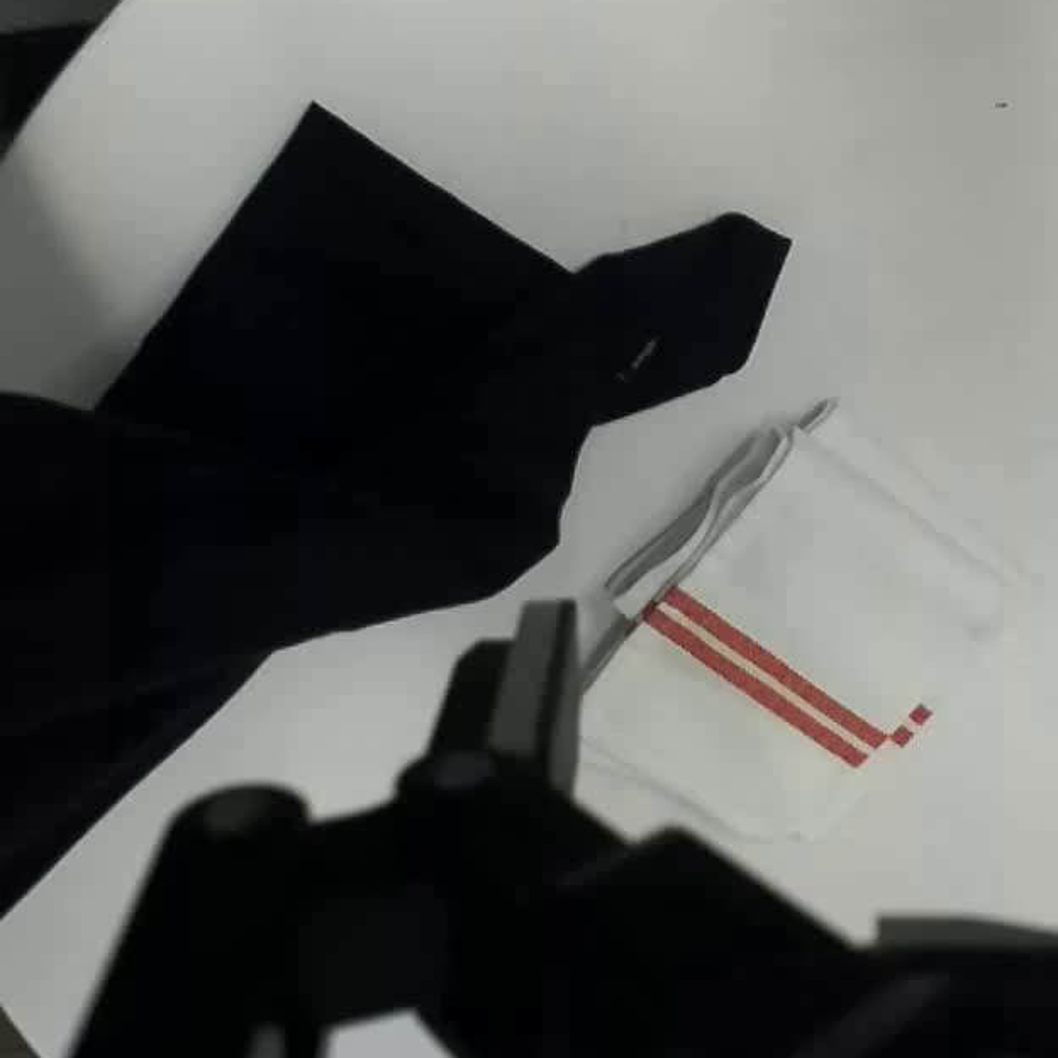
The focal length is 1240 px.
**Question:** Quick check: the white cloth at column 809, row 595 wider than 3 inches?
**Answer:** yes

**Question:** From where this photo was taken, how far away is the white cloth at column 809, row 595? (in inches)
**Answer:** Approximately 22.1 inches.

